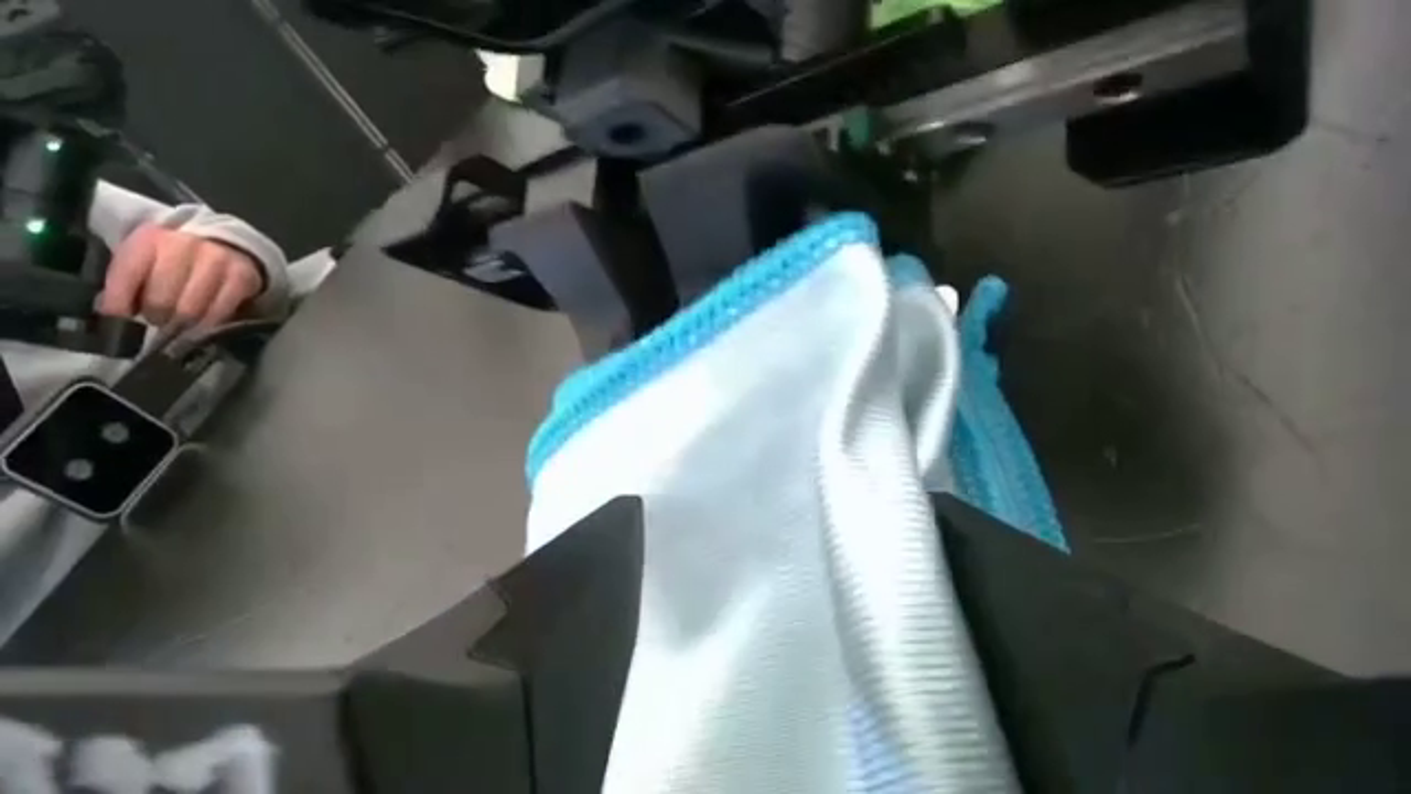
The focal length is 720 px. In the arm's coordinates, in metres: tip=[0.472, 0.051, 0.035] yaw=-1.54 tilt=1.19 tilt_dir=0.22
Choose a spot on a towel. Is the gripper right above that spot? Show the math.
Towel: pixel (770, 530)
Spot straight below the gripper: (856, 635)
Offset right in the picture ≈ 0.001 m
Offset up in the picture ≈ -0.005 m, ignoring height (the point only appears above the landing spot because of the viewpoint)
Picture right, in the arm's axes = (cos(yaw), sin(yaw)) = (cos(-1.54), sin(-1.54)) = (0.031, -1.000)
Picture up, in the arm's axes = (-sin(yaw), cos(yaw)) = (1.000, 0.031)
Move = offset right * picture right + offset up * picture up = 0.001 * (0.031, -1.000) + (-0.005) * (1.000, 0.031) = (-0.005, -0.001) m
New position = tip + move = (0.472, 0.051) + (-0.005, -0.001) = (0.467, 0.050) m
Length of the move = sqrt((-0.005)^2 + (-0.001)^2) = 0.005 m
Lined up (within 0.02 m)? 0.005 < 0.02, so yes
